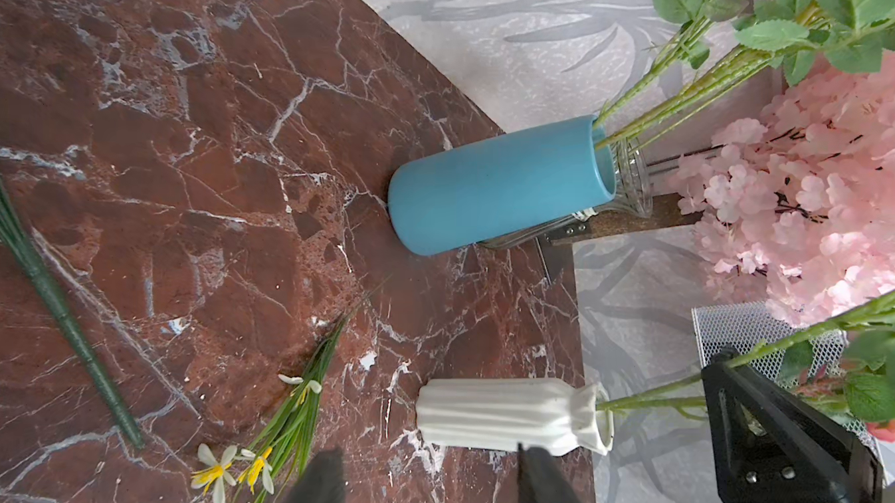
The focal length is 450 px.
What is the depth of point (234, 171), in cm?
34.5
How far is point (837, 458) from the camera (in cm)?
27.0
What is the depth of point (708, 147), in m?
0.744
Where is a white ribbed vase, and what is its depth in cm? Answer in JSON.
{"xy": [496, 417], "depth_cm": 38.6}
